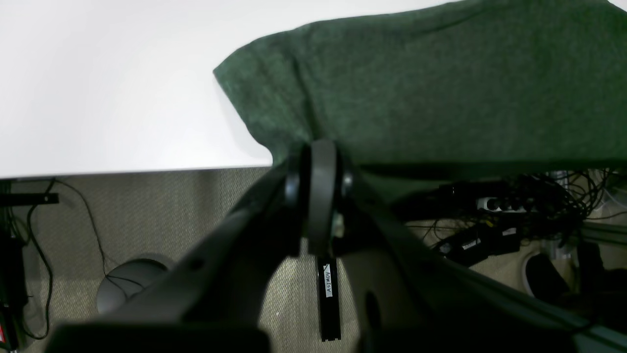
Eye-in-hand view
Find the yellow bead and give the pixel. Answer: No yellow bead in this image
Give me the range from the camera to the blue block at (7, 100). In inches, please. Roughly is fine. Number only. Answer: Blue block not found
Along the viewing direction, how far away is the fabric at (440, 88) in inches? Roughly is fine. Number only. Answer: 6
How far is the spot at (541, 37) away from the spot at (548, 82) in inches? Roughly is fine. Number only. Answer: 1
